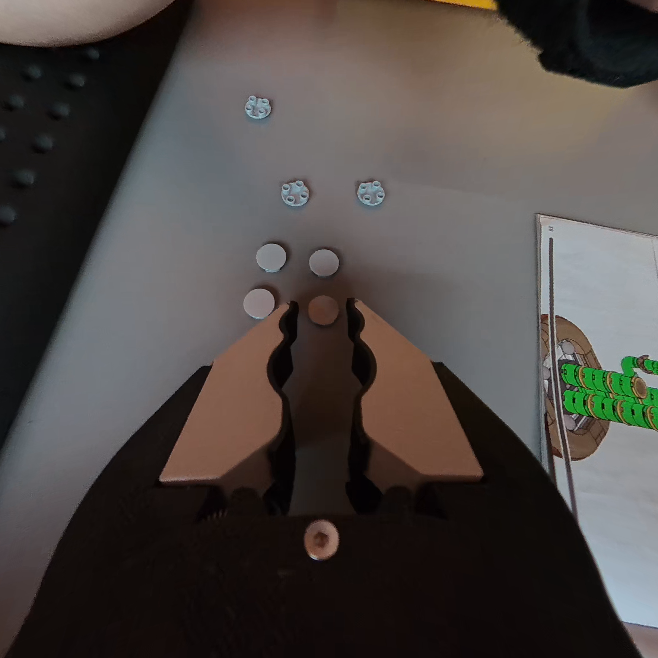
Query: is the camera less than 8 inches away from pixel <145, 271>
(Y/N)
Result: Y.
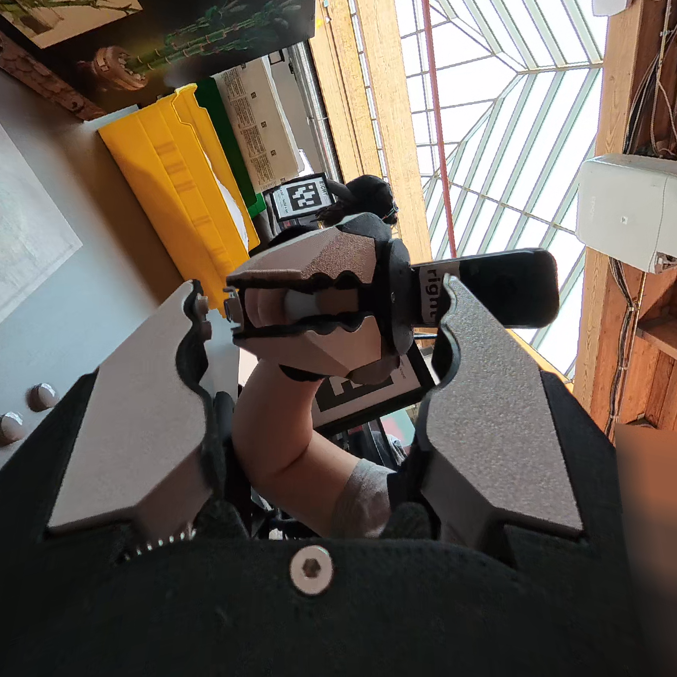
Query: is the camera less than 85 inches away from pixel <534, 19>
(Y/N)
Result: N.
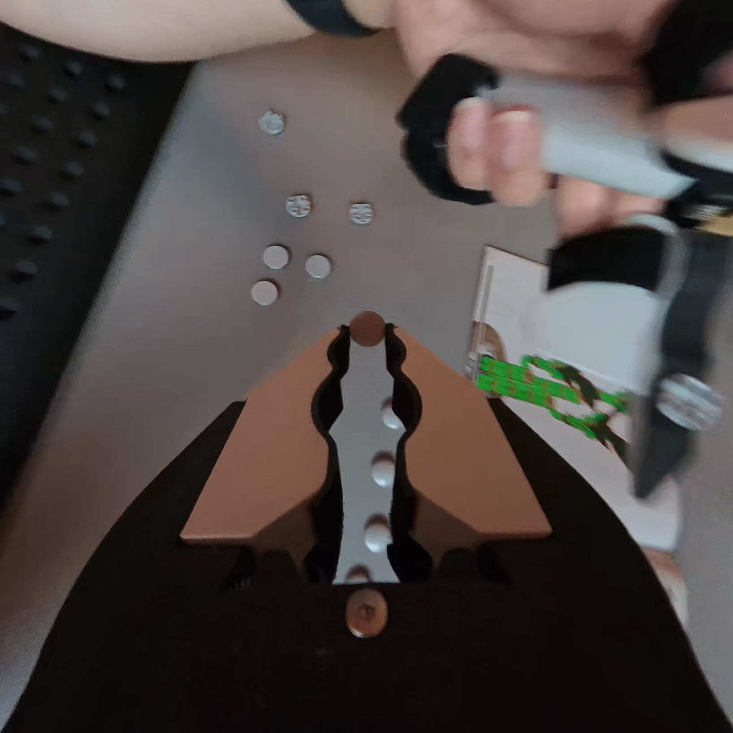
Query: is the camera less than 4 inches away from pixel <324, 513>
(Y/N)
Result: Y.
